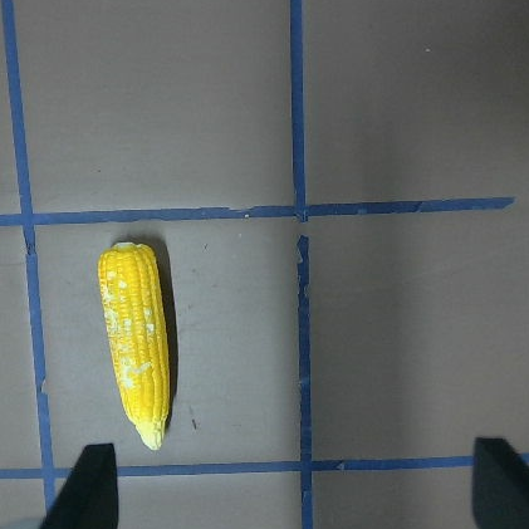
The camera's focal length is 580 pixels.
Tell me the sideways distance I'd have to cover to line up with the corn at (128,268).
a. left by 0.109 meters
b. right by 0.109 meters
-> a
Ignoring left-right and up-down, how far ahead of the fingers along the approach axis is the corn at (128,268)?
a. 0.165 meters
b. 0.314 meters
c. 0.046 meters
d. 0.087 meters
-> b
